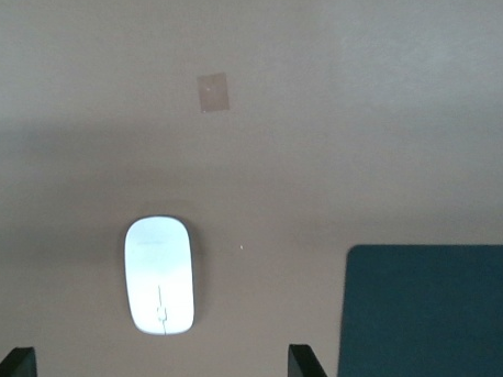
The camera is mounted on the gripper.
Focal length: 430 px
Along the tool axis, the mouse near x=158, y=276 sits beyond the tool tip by 8.2 inches.
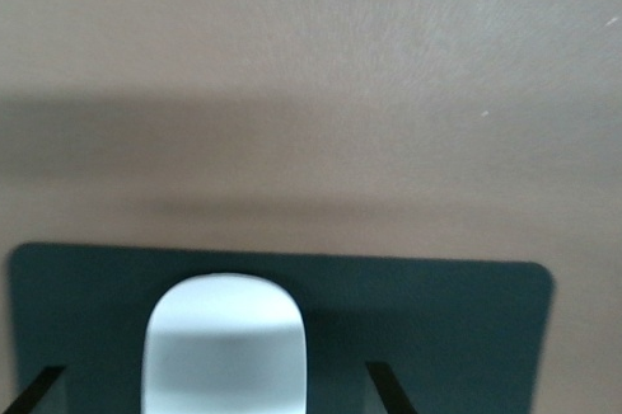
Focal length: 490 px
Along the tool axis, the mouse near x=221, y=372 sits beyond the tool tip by 0.5 inches.
